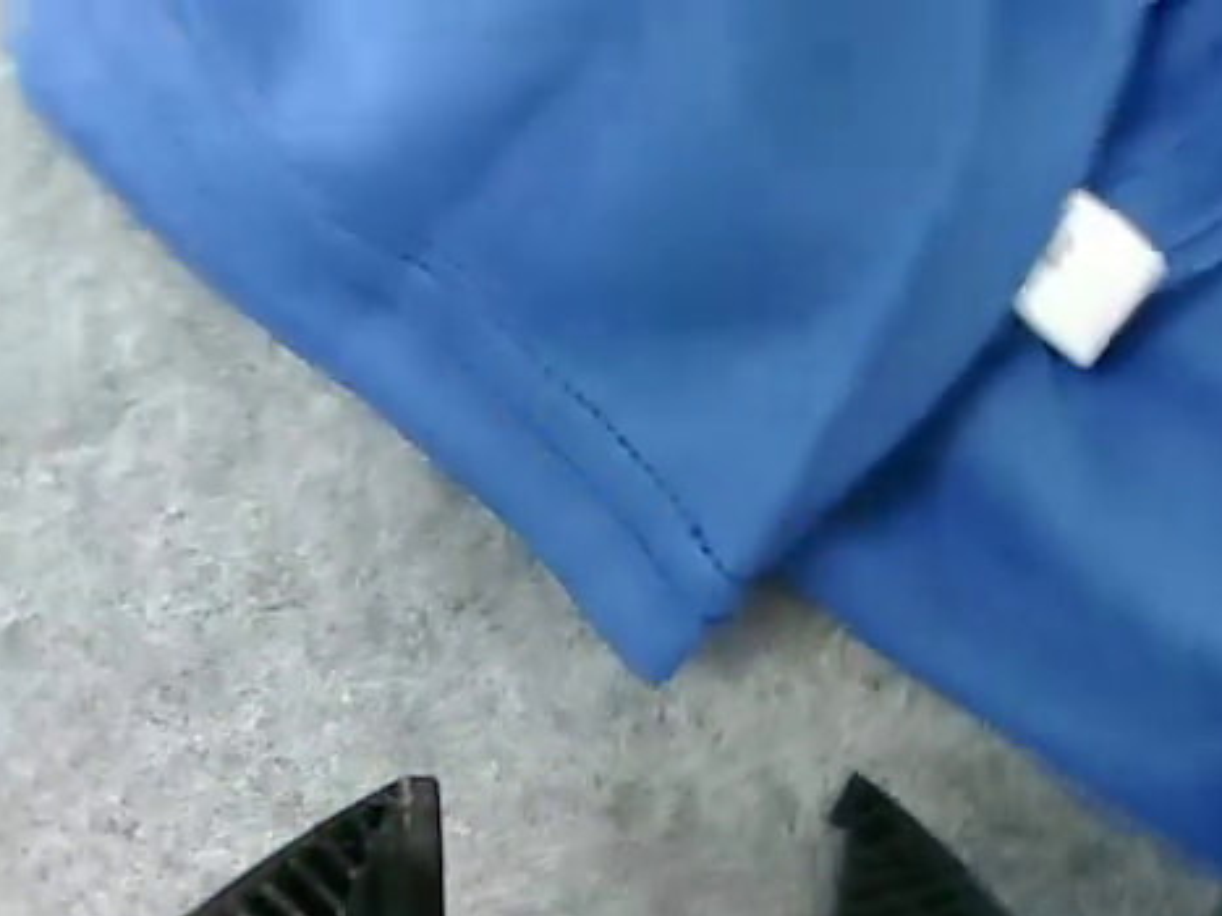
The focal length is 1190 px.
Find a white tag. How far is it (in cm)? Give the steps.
Location: (1087, 278)
Endpoints: (1047, 249), (1131, 316)
Size in the image = √((1131 - 1047)² + (316 - 249)²) = 107 px
Real size ≈ 1.1 cm
Distance = focal length · real size / size in the image = 1190 · 1.1 / 107 = 12.2 cm
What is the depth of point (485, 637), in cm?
15.8
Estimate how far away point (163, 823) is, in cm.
16.2
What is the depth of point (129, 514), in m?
0.156
